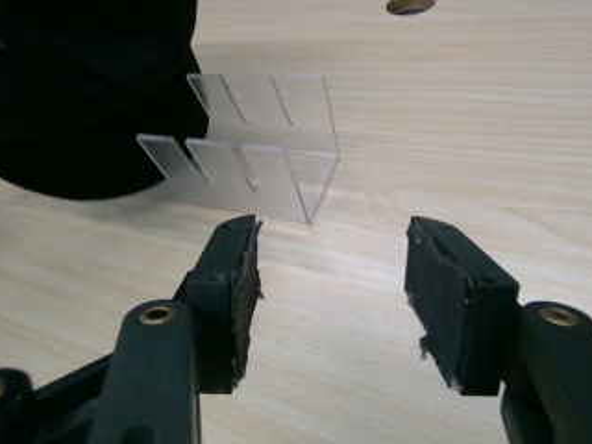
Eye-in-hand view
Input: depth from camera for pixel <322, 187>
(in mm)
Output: 280 mm
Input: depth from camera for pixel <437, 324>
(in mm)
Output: 86 mm
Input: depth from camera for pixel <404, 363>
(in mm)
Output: 200 mm
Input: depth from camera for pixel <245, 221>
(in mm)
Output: 104 mm
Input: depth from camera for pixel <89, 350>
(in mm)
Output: 245 mm
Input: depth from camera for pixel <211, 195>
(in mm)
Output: 278 mm
